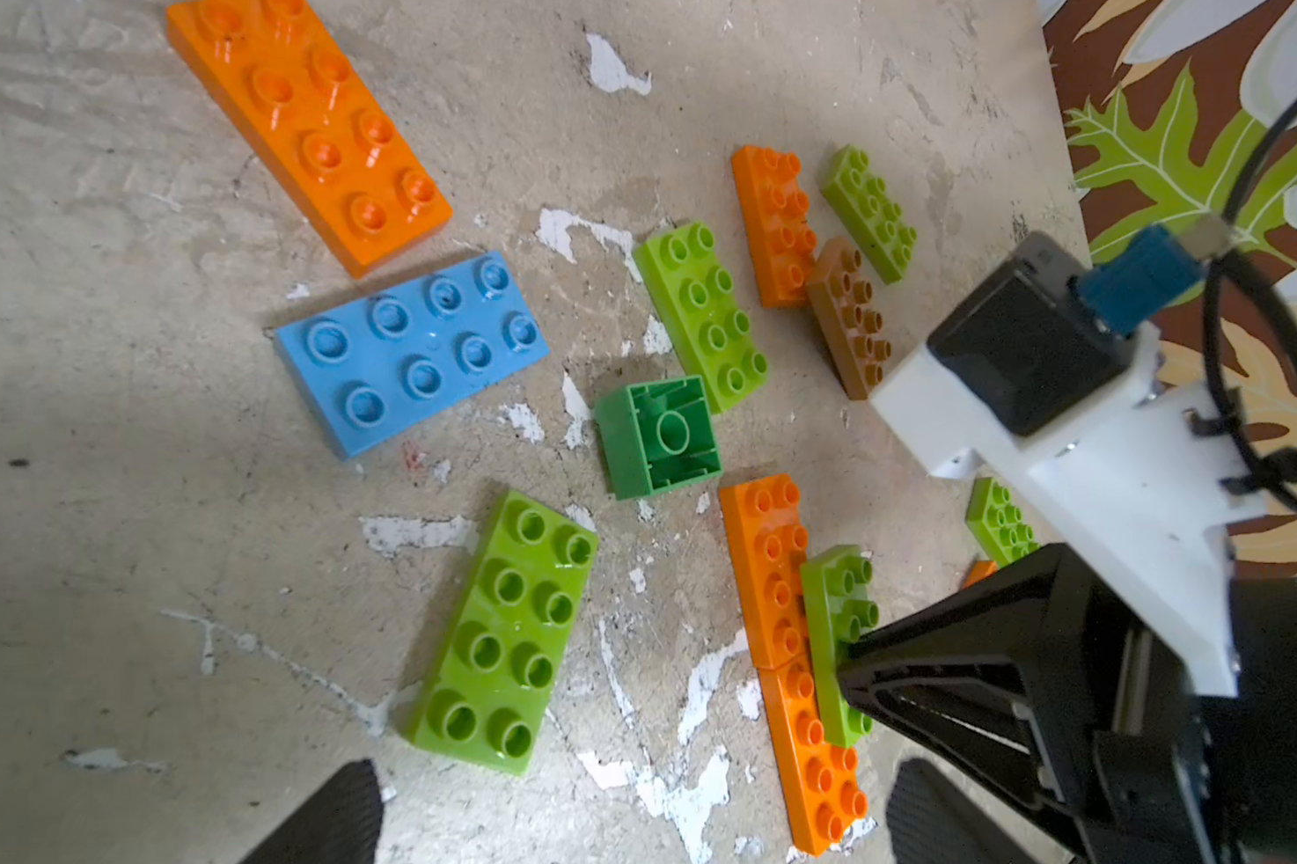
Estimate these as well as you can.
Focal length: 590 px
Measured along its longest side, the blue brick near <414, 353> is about 0.062 m.
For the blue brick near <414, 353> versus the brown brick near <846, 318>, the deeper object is the brown brick.
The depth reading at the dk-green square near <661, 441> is 0.181 m.
